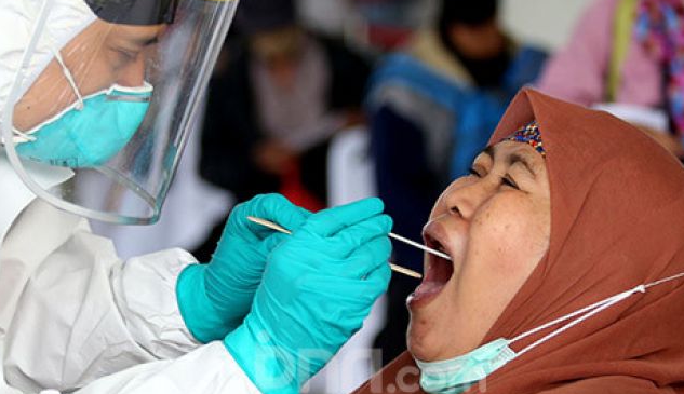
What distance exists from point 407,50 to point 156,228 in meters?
1.50

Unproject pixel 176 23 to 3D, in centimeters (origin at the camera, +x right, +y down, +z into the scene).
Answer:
(-22, -23, 177)

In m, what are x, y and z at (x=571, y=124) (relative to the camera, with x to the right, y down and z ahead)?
(0.31, -0.10, 1.81)

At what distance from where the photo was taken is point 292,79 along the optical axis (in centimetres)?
428

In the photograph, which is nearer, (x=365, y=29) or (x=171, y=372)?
(x=171, y=372)

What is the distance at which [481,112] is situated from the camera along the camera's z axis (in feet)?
10.9

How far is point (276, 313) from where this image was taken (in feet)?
5.32

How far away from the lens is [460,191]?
1874mm

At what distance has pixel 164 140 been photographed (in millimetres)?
1886

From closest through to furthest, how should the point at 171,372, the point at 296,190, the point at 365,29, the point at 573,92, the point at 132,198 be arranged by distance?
the point at 171,372 < the point at 132,198 < the point at 573,92 < the point at 296,190 < the point at 365,29

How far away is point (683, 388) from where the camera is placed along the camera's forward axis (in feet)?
6.02

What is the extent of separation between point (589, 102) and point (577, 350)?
124 centimetres

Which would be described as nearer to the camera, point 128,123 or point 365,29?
point 128,123

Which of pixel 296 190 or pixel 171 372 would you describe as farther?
pixel 296 190

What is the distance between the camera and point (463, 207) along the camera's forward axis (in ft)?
6.04

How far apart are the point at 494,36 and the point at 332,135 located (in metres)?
0.79

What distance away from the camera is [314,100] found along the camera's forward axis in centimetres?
427

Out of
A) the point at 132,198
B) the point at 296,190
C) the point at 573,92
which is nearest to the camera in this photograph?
the point at 132,198

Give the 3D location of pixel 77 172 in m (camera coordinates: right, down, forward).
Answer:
(-0.37, -0.03, 1.85)

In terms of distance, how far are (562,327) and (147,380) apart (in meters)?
0.55

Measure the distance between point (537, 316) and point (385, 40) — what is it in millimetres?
7734

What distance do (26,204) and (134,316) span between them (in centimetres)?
26

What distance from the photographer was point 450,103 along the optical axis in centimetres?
343
